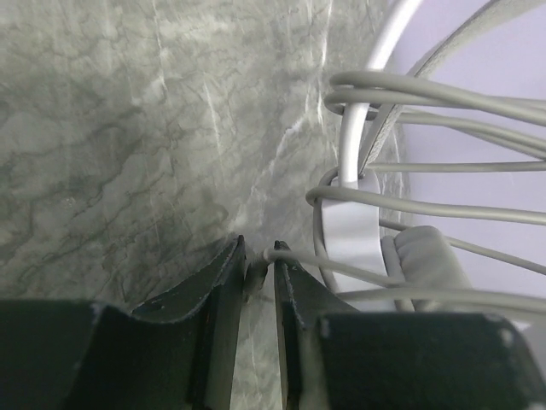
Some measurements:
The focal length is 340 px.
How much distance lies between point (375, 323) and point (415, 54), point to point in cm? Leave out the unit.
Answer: 43.2
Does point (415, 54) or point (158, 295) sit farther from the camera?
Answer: point (415, 54)
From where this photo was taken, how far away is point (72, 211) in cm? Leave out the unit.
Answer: 9.8
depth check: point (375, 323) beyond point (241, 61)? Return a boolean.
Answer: false
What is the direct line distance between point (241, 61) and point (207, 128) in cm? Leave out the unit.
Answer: 4.1
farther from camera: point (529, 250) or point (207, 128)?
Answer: point (529, 250)
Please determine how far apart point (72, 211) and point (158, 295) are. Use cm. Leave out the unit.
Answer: 4.0
